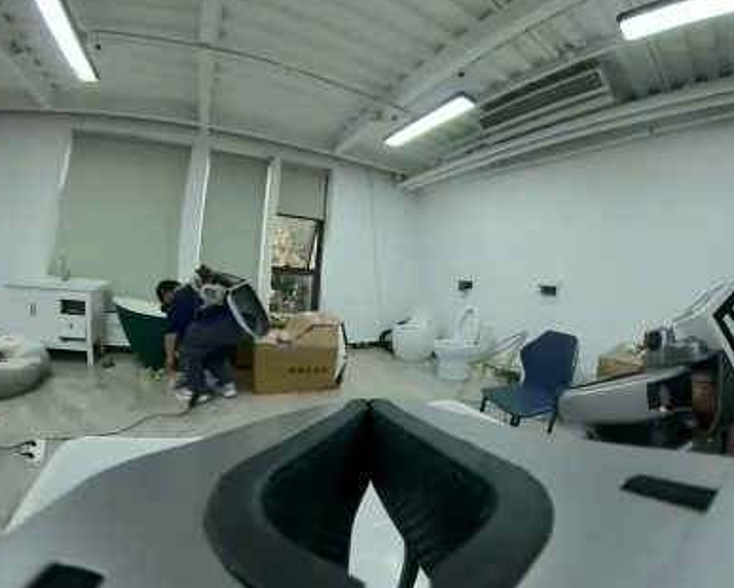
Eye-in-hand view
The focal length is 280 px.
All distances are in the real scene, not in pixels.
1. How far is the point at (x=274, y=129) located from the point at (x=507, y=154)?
2.779 metres
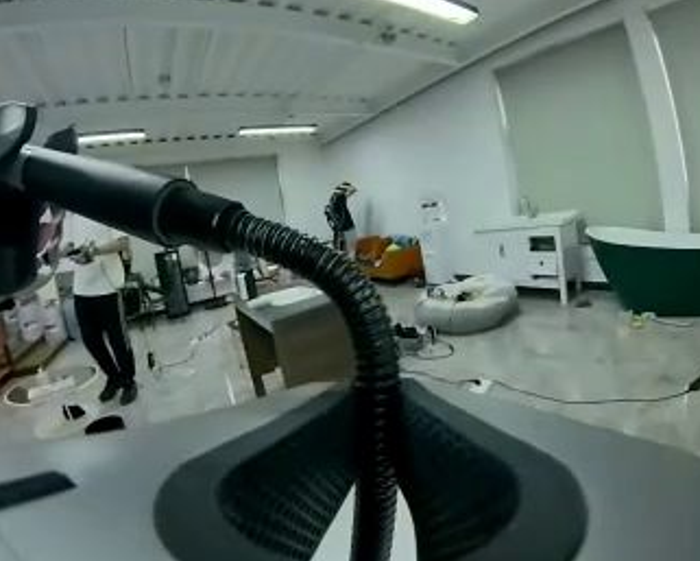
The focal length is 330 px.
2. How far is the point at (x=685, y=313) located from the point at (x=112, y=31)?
4.954 metres
